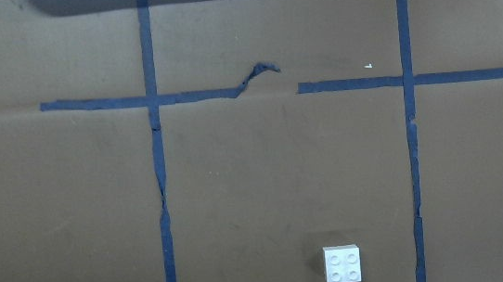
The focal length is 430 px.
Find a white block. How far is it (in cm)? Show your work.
Location: (342, 259)
Edge pixels: (325, 266), (359, 263)
Span in pixels = √((359 − 325)² + (266 − 263)²) = 34 px
Real span ≈ 3.1 cm
Depth = focal length × real span / span in pixels = 430 × 3.1 / 34 = 39.2 cm
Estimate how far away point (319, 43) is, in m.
0.40
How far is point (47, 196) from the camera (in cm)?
39.6
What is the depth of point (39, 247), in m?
0.40
